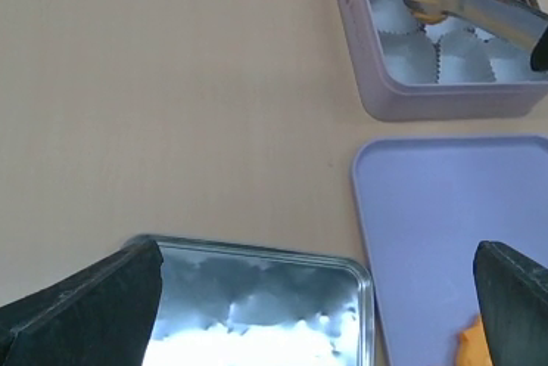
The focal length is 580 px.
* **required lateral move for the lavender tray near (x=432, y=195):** right
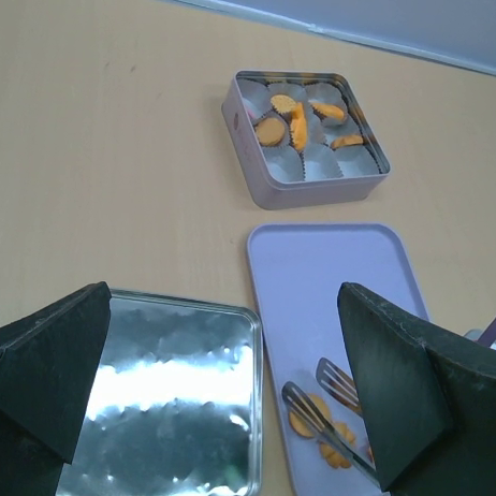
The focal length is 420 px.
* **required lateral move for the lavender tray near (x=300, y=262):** right
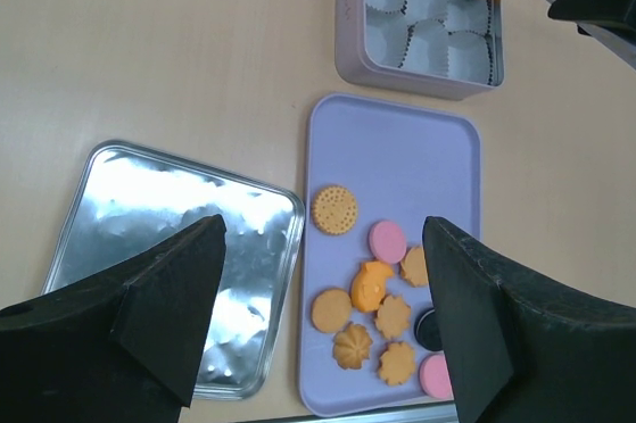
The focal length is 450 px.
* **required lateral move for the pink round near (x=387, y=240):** right
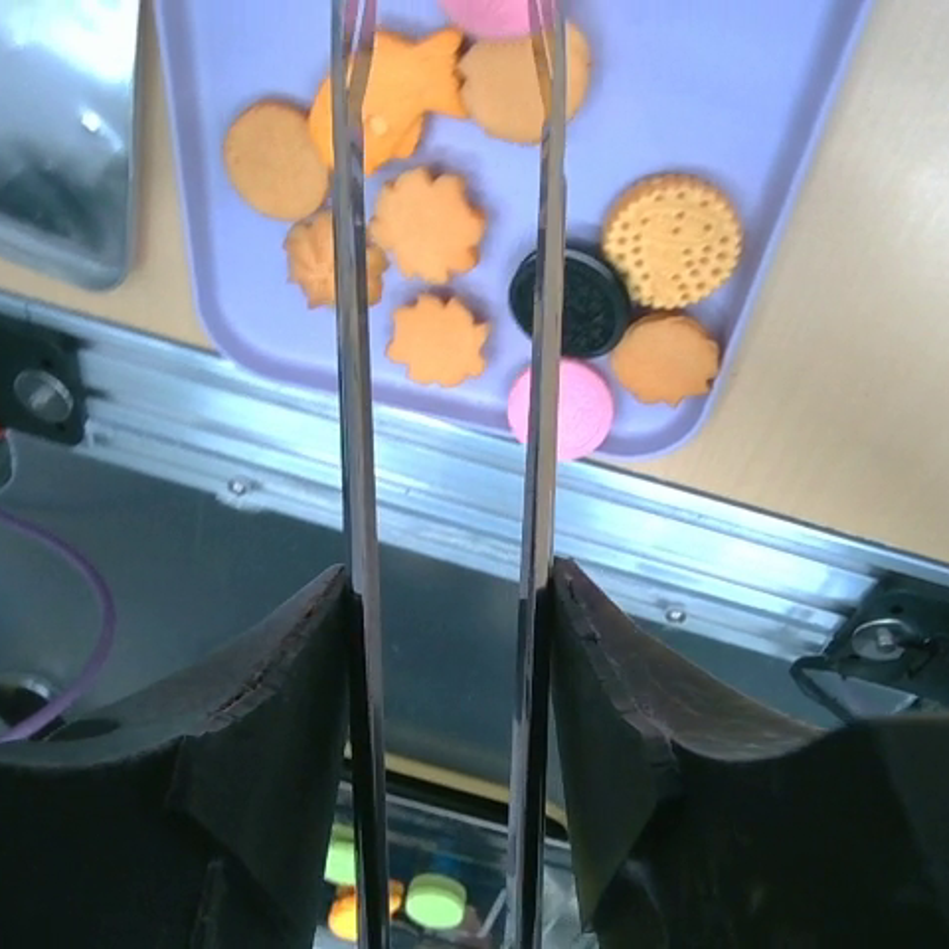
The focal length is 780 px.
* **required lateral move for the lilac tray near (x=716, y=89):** right
